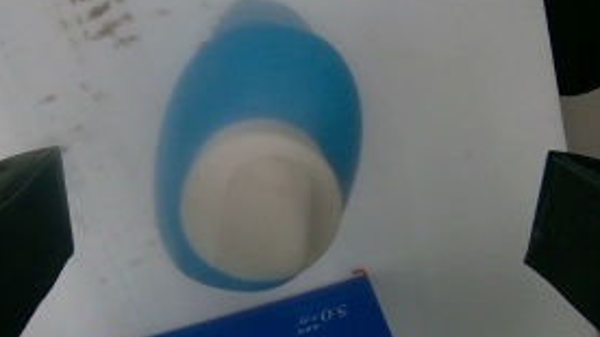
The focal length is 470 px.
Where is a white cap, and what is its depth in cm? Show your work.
Pixel: (261, 209)
Opposite edges: (194, 168), (331, 236)
Size in pixels = sqrt((331 - 194)**2 + (236 - 168)**2) = 153 px
Physical size ~ 3.1 cm
Distance from the camera = focal length * physical size / size in pixels = 470 * 3.1 / 153 = 9.5 cm
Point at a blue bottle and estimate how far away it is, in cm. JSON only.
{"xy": [261, 133], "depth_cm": 9.5}
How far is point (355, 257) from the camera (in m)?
0.31
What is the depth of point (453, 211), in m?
0.30
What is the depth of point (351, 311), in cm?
28.7
